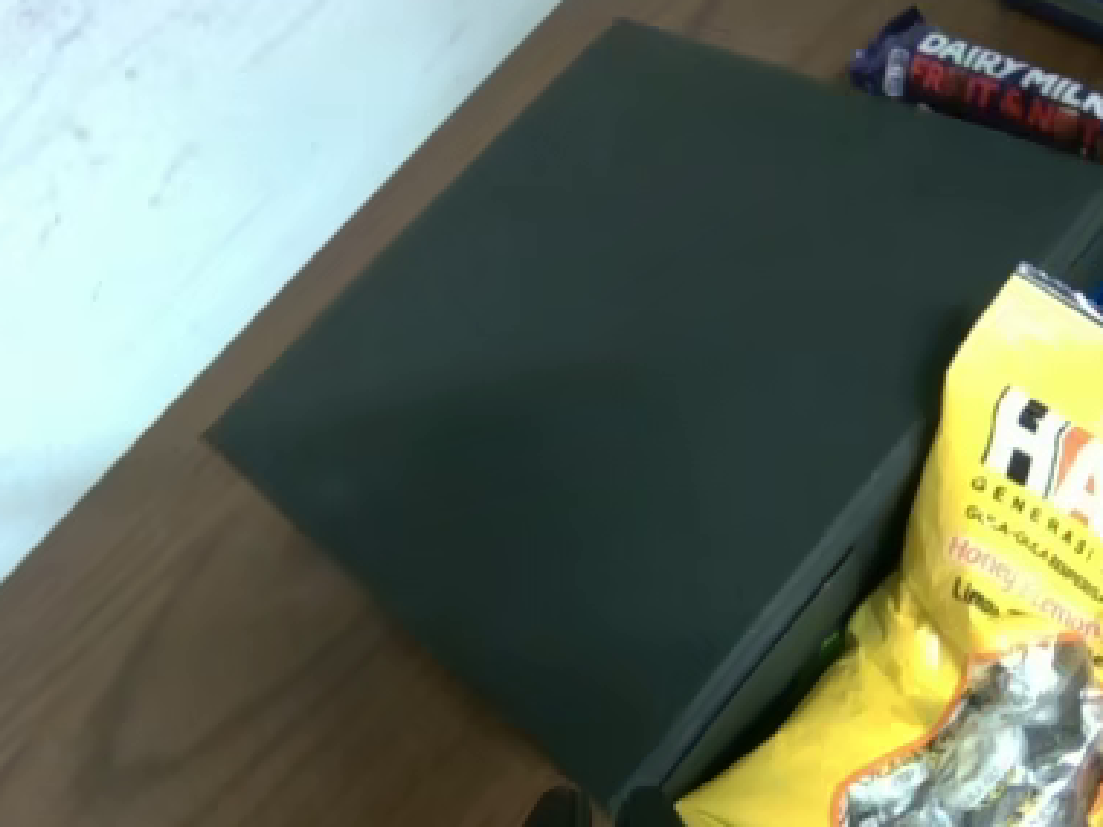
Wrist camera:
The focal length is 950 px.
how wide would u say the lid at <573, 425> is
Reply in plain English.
Width-wise, the lid at <573, 425> comes in at 19.5 centimetres.

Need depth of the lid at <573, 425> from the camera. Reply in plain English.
The z-distance from the camera to the lid at <573, 425> is 24.8 centimetres.

